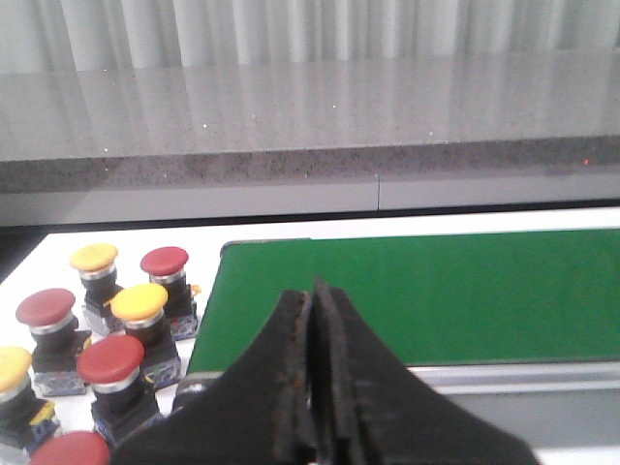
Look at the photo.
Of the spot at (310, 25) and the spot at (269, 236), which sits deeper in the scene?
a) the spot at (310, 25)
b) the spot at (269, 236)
a) the spot at (310, 25)

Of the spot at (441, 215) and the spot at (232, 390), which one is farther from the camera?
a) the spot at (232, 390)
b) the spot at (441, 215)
b) the spot at (441, 215)

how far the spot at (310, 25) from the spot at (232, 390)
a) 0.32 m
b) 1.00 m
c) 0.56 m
b) 1.00 m

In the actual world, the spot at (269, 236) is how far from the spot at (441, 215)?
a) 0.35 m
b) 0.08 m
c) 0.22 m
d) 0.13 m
c) 0.22 m

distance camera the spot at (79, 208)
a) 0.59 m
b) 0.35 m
a) 0.59 m

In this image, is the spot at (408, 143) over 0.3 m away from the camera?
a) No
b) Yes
b) Yes

